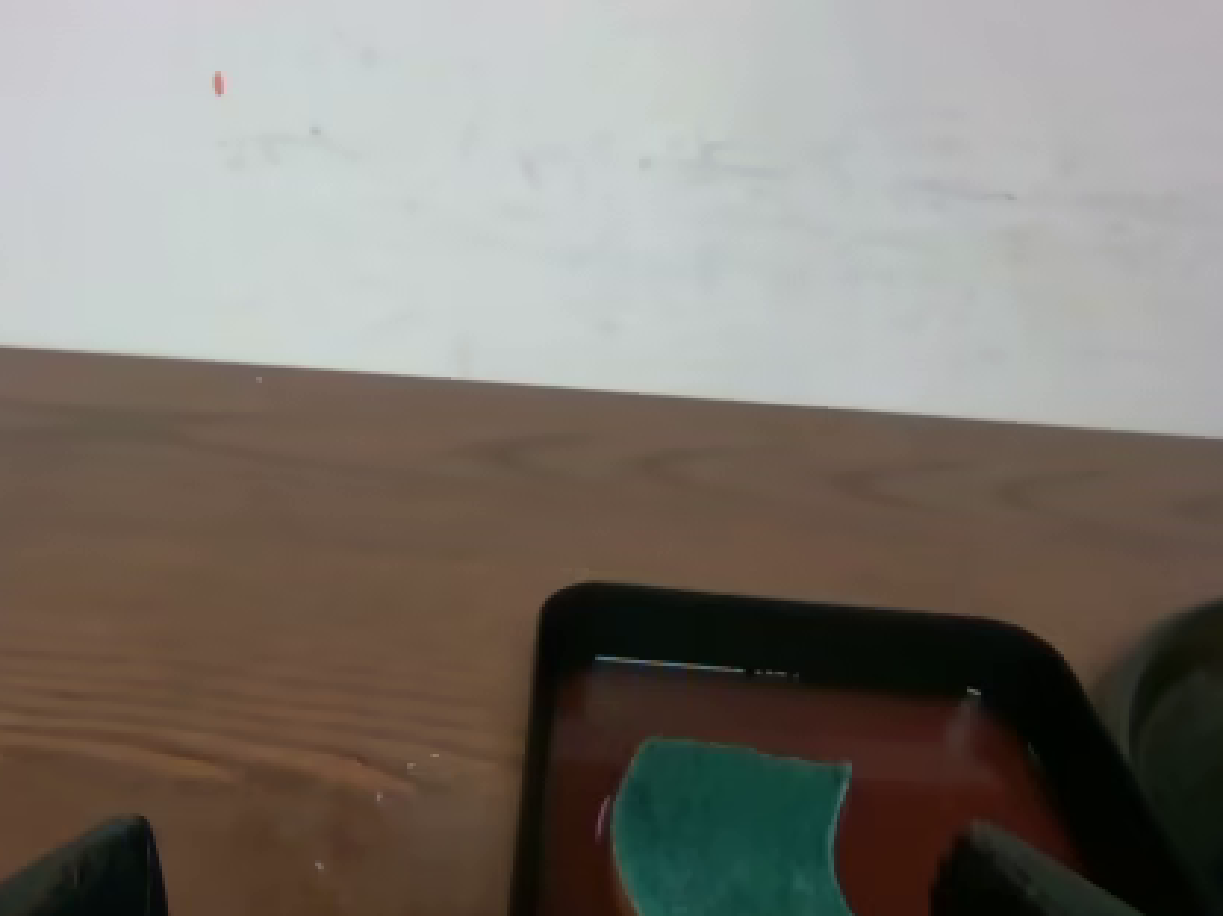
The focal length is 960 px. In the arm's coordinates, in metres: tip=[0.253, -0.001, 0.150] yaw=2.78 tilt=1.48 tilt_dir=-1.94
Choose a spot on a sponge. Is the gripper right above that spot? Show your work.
Sponge: pixel (750, 914)
Spot straight below the gripper: below the image
Offset right in the image ≈ 0.063 m
Offset up in the image ≈ 0.099 m
Image right, in the arm's axes = (cos(yaw), sin(yaw)) = (cos(2.78), sin(2.78)) = (-0.935, 0.354)
Image up, in the arm's axes = (-sin(yaw), cos(yaw)) = (-0.354, -0.935)
Move = offset right × image right + offset up × image up = 0.063 × (-0.935, 0.354) + 0.099 × (-0.354, -0.935) = (-0.094, -0.070) m
New position = tip + move = (0.253, -0.001) + (-0.094, -0.070) = (0.159, -0.071) m
Length of the move = √((-0.094)² + (-0.070)²) = 0.117 m
Lined up (within 0.02 m)? 0.117 ≥ 0.02, so no
